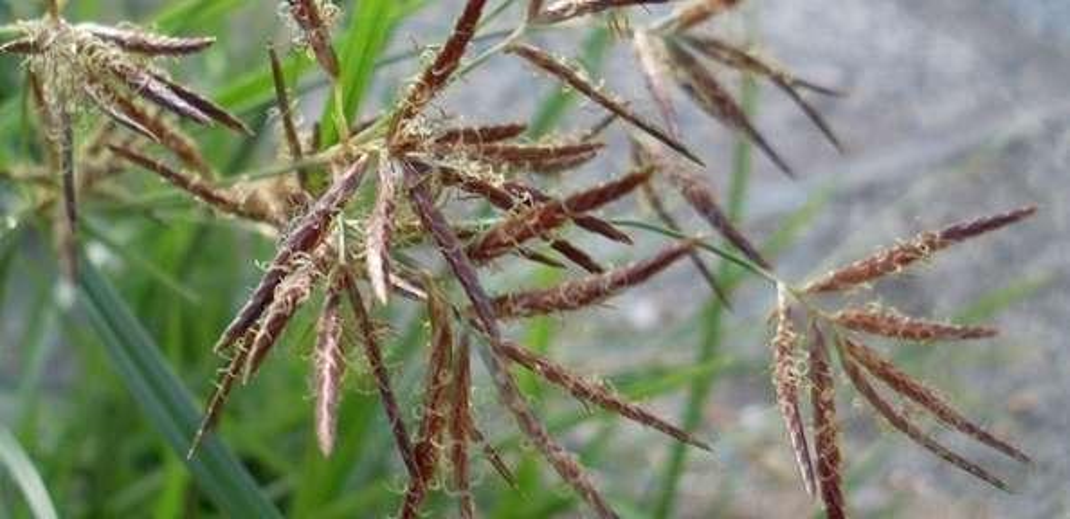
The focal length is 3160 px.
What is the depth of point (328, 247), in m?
0.28
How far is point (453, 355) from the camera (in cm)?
28.6
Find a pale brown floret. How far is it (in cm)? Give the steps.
Pixel: (912, 251)
Endpoints: (806, 291), (1034, 208)
Size in pixels = sqrt((1034 - 806)^2 + (291 - 208)^2) = 243 px
Actual size ≈ 2.4 cm
Depth = focal length * actual size / size in pixels = 3160 * 2.4 / 243 = 31.2 cm
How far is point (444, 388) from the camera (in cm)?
28.7
